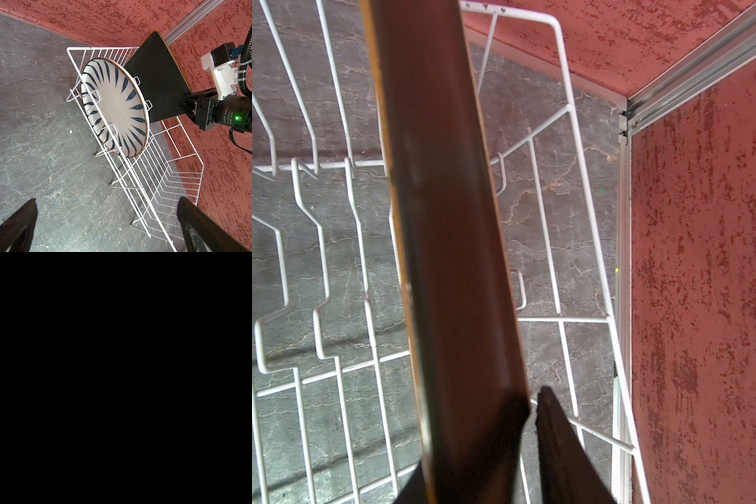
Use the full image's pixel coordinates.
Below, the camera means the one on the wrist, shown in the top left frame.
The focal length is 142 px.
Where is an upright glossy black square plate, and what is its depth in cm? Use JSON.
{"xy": [153, 76], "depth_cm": 38.6}
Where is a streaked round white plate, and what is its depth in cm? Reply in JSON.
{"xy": [115, 104], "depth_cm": 28.3}
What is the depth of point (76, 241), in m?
0.272
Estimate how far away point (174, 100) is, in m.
0.372
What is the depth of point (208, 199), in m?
0.601
